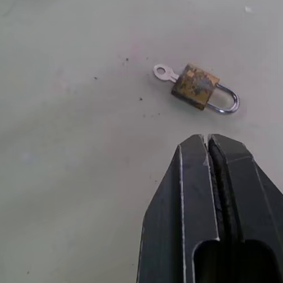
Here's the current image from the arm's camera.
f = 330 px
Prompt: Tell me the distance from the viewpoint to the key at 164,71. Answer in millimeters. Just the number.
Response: 210

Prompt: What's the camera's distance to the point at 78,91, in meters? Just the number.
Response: 0.196

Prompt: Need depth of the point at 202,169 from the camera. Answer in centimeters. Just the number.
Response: 7.2

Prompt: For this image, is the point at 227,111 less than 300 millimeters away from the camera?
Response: Yes

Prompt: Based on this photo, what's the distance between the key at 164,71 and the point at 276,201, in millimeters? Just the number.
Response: 158

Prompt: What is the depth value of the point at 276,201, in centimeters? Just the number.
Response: 6.4

